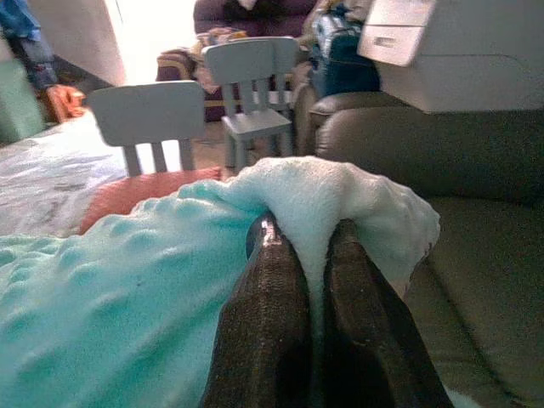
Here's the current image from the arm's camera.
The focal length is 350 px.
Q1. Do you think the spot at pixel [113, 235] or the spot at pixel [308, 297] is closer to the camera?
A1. The spot at pixel [308, 297].

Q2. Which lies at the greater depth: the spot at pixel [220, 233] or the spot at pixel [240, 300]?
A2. The spot at pixel [220, 233].

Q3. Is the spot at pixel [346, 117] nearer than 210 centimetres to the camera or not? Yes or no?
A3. Yes.

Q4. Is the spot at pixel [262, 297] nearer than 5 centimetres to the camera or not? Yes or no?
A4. No.

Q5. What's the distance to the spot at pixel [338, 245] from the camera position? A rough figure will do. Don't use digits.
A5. Seven centimetres.

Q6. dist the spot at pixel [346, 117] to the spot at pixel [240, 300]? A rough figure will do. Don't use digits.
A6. Ninety-two centimetres.

